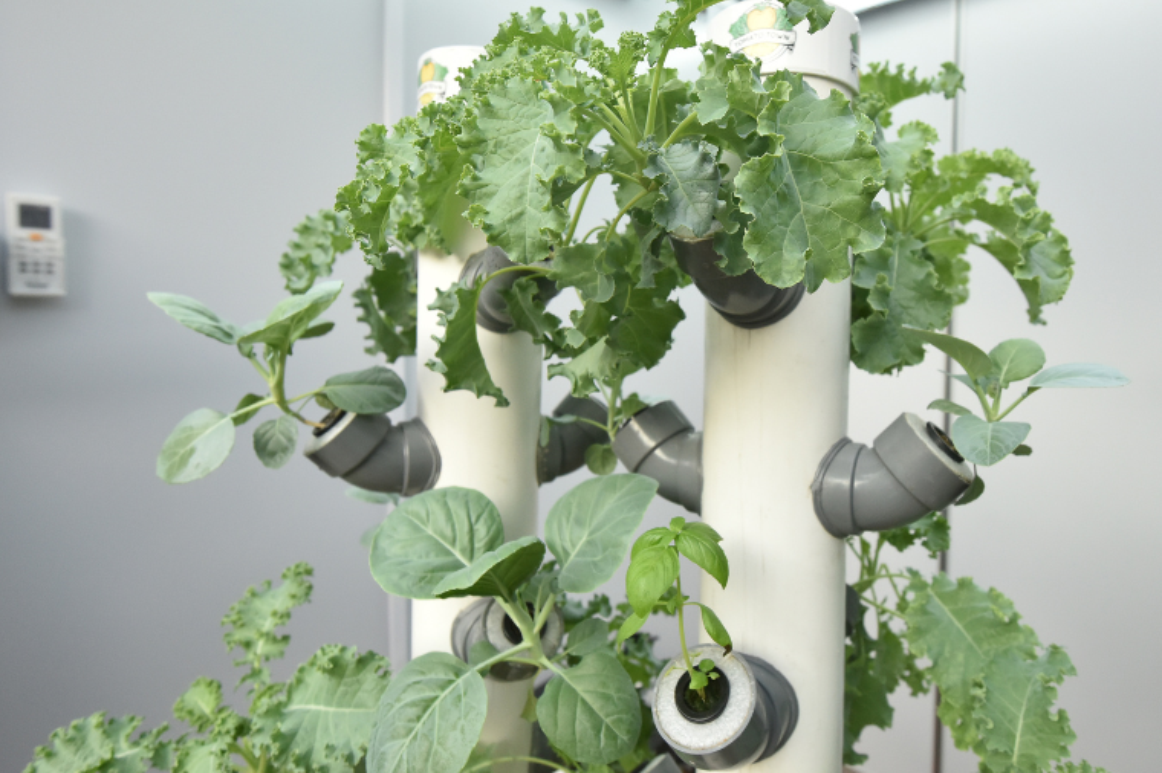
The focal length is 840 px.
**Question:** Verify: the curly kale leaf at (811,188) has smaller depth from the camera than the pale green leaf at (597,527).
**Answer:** yes

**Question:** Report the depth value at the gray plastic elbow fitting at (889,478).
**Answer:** Close to 64.8 centimeters.

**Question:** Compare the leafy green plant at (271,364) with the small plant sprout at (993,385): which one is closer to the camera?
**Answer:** It's the small plant sprout.

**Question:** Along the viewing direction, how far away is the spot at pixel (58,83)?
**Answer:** The camera is 103.8 centimeters from the spot at pixel (58,83).

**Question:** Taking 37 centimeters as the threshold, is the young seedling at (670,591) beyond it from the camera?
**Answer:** yes

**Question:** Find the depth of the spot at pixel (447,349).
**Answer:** Around 63.8 centimeters.

